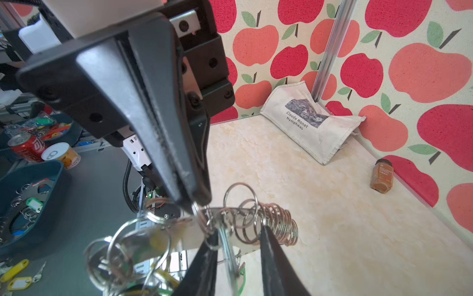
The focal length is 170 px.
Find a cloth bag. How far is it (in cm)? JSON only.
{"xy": [319, 131], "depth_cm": 61.3}
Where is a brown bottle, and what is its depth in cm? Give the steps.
Pixel: (383, 171)
Opposite edges: (379, 192), (386, 159)
Apparent span = √((386 − 379)² + (192 − 159)²) = 34 px
Real span ≈ 11.0 cm
Depth = focal length × real span ÷ apparent span = 170 × 11.0 ÷ 34 = 55.0 cm
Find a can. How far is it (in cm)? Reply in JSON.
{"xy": [59, 151], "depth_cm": 56.9}
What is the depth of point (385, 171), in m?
0.530
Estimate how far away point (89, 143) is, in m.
0.677
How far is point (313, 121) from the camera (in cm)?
63.2
